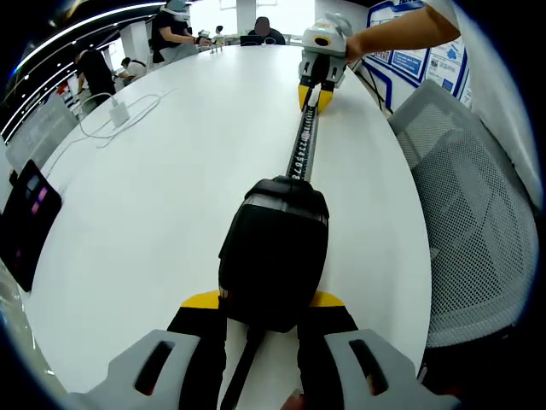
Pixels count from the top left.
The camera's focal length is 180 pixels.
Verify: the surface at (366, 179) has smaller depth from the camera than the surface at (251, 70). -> Yes
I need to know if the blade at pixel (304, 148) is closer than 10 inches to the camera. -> Yes
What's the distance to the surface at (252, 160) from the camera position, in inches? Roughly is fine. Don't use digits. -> Nine inches
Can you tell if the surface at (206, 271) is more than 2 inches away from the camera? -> Yes
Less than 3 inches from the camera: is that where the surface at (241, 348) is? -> No
